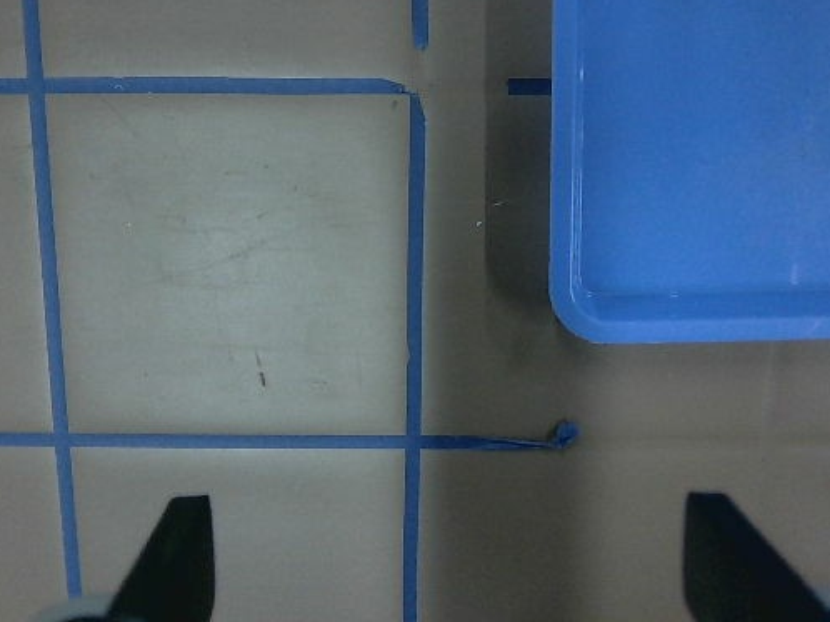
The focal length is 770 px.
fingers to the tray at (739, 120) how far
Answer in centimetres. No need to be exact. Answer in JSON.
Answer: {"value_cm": 41}
